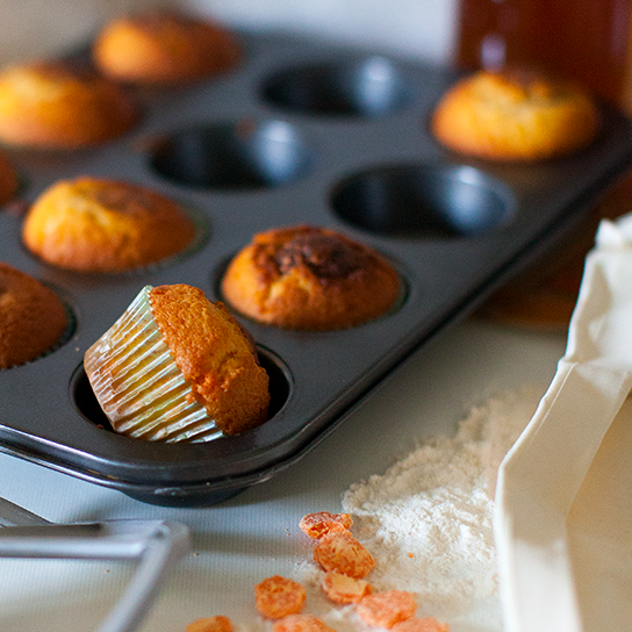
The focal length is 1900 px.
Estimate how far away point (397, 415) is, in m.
0.68
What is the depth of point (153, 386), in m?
0.62
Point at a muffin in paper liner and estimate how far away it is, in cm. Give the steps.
Pixel: (145, 381)
Opposite edges: (112, 325), (181, 440)
Apparent size = √((181 − 112)² + (440 − 325)²) = 134 px
Physical size ≈ 4.4 cm
Depth = focal length × physical size ÷ apparent size = 1900 × 4.4 ÷ 134 = 62.4 cm
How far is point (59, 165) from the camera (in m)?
0.80
